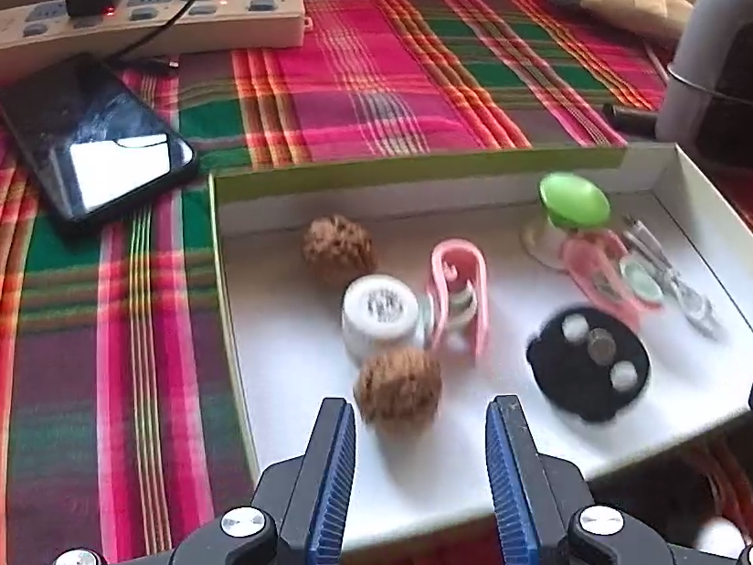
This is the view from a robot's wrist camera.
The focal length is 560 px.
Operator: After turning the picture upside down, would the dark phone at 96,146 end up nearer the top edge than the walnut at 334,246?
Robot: no
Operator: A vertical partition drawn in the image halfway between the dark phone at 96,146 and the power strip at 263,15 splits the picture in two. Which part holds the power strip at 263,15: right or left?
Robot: right
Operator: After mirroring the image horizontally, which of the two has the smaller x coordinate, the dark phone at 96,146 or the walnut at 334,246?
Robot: the walnut
